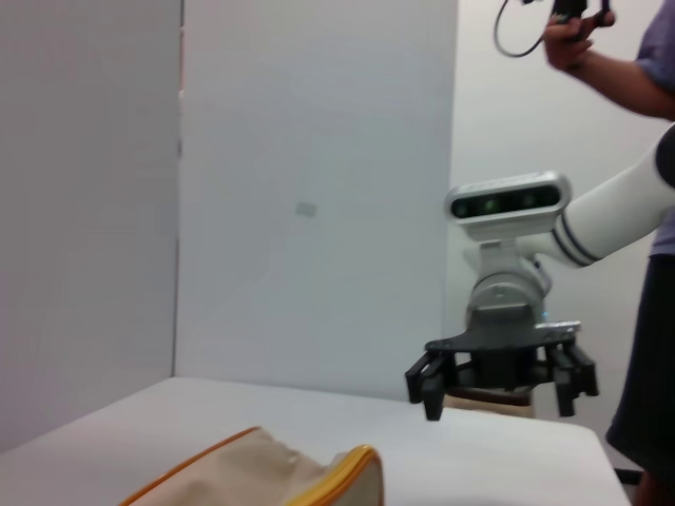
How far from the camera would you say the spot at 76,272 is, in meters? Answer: 0.770 m
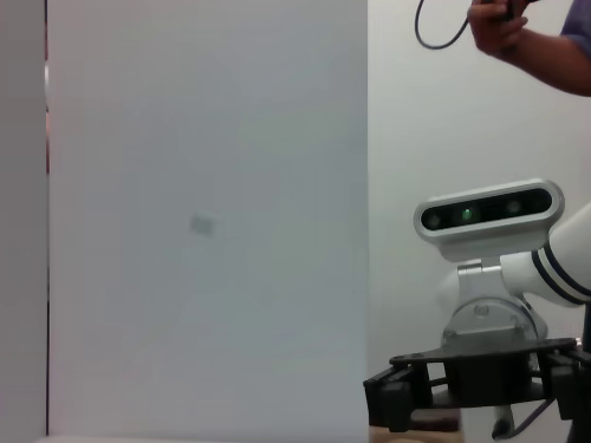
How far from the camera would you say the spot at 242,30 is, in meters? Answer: 0.894 m
